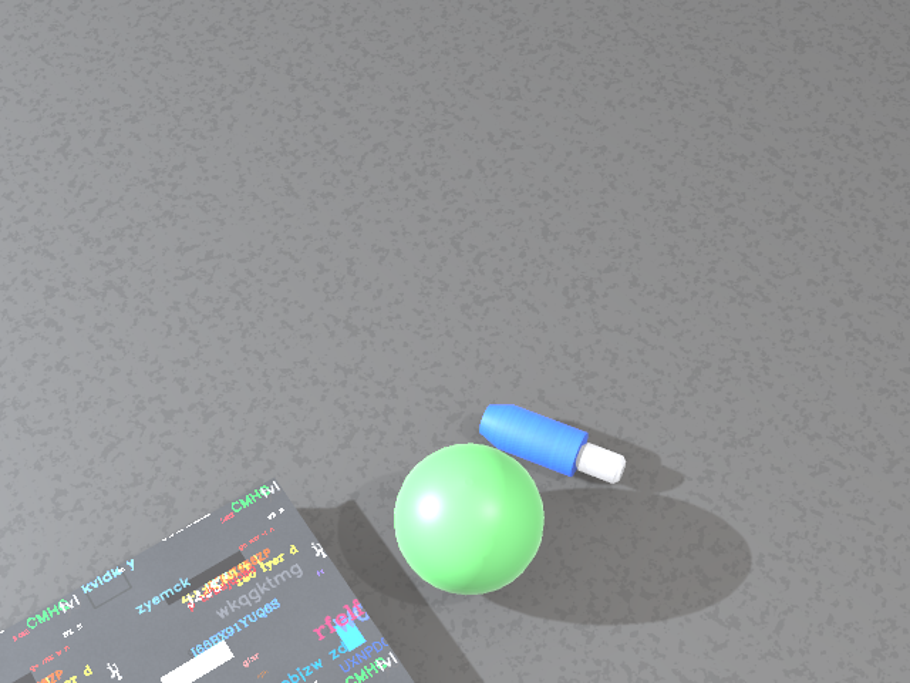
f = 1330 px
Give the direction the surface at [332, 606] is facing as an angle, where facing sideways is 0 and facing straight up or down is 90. 90°.
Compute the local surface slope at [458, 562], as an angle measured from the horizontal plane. 63°.
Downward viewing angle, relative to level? 55°.
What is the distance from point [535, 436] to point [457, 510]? 5.4 cm.
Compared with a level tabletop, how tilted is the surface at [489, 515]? 30°.
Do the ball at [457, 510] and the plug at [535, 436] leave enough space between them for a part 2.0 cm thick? No.
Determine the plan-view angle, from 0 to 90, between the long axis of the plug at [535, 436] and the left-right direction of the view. 25°.
